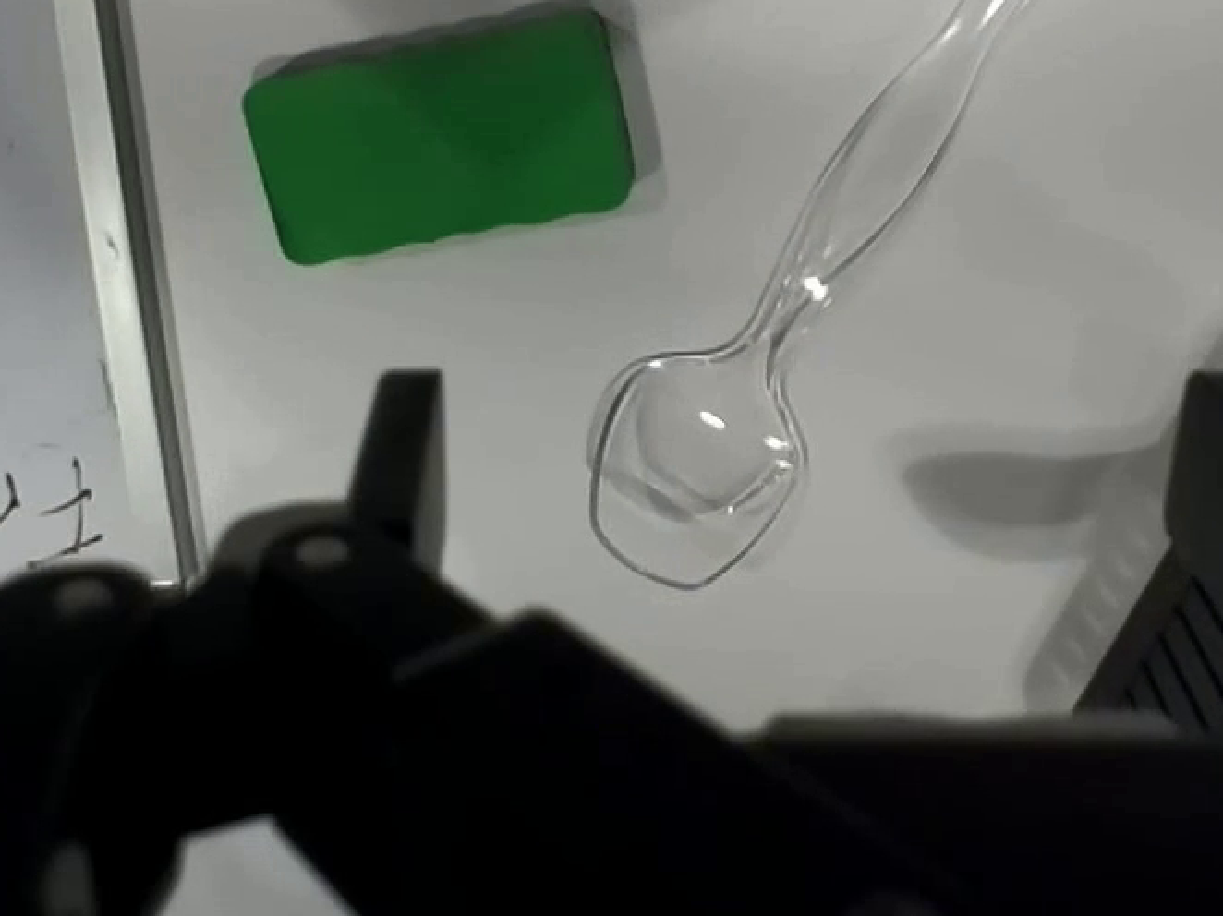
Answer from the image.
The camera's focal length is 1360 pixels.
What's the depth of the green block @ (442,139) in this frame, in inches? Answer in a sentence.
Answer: The camera is separated from the green block @ (442,139) by 14.9 in.
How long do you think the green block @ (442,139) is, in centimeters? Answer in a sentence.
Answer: The longest visible dimension of the green block @ (442,139) is 11.3 cm.
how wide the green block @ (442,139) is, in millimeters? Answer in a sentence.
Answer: Width-wise, the green block @ (442,139) comes in at 59 mm.
